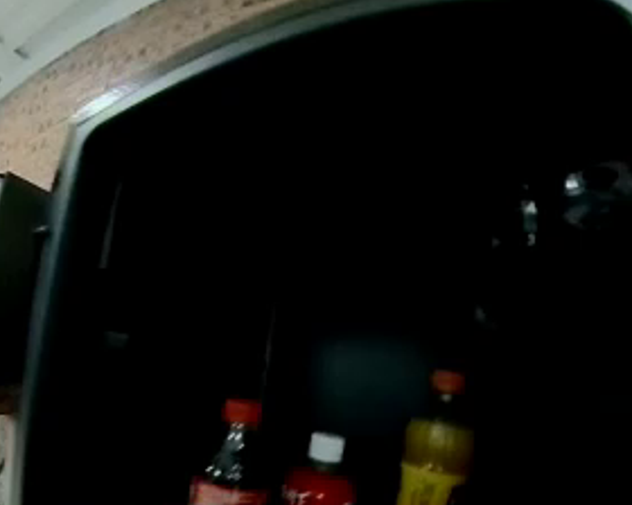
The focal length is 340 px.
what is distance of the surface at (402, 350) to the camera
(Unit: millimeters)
It's roughly 356 mm from the lens.

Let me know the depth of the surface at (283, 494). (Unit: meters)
That's 0.253 m.

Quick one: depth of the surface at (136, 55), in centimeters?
127.4 cm from the camera.

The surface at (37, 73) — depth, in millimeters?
It's roughly 1622 mm from the lens.

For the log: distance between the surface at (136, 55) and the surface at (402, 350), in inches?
I get 60.5 in.

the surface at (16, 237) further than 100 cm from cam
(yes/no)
no

